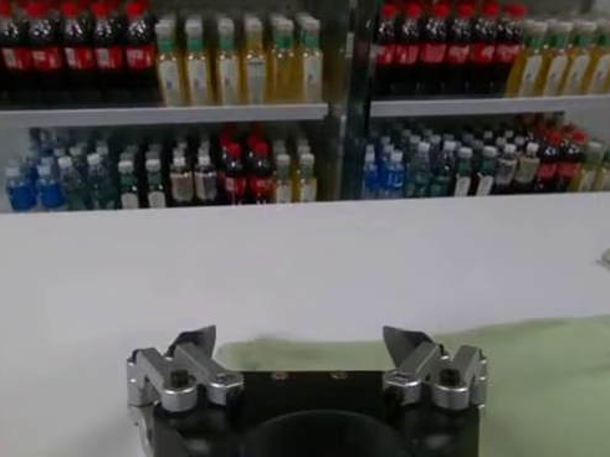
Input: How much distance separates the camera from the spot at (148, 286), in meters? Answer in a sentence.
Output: Looking through the camera, the spot at (148, 286) is about 0.309 meters away.
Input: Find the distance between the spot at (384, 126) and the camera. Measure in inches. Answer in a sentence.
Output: From the viewpoint of this photo, the spot at (384, 126) is 54.9 inches away.
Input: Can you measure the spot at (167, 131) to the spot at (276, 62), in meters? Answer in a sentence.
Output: The direct distance between the spot at (167, 131) and the spot at (276, 62) works out to 0.438 meters.
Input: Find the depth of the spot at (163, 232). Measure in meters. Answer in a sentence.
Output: From where the picture was taken, the spot at (163, 232) is about 0.372 meters away.
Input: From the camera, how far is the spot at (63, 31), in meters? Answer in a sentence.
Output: The camera is separated from the spot at (63, 31) by 0.923 meters.
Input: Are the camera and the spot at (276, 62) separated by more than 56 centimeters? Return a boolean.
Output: True
